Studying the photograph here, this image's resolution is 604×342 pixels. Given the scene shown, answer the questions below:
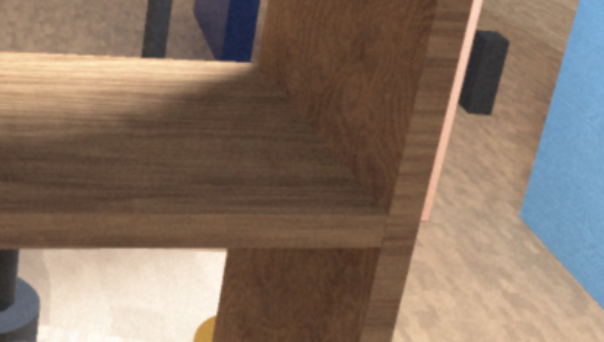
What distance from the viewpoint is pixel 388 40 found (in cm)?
43.9

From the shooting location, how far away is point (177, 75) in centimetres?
55.1

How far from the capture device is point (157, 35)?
2.10 meters

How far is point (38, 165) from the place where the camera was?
42.1cm

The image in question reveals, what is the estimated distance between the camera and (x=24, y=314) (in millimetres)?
703

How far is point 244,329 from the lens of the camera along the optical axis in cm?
60.7

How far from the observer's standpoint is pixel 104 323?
77.5 centimetres
